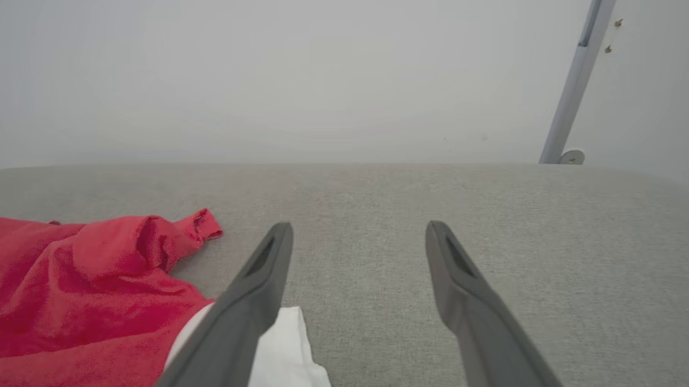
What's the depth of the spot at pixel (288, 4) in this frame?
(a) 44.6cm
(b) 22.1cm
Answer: a
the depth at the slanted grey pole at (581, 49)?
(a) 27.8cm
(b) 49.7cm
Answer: b
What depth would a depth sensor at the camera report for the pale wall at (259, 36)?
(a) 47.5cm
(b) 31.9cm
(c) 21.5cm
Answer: a
